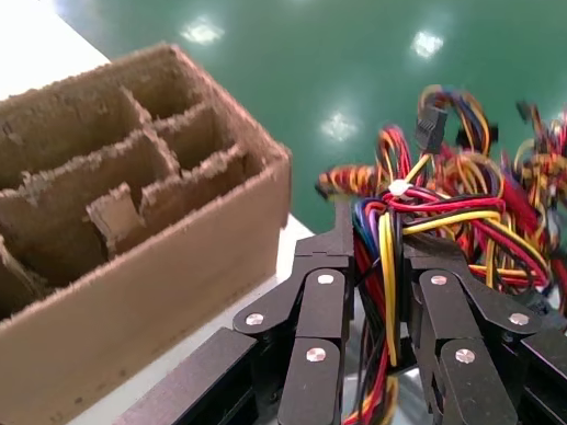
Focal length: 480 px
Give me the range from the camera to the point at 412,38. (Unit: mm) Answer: Around 2378 mm.
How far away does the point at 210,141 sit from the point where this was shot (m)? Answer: Around 0.674 m.
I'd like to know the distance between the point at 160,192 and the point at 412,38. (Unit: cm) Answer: Around 217.0 cm.
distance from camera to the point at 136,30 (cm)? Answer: Around 224.8 cm.
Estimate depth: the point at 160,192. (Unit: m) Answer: Around 0.555 m.
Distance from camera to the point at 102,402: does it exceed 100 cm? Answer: No.
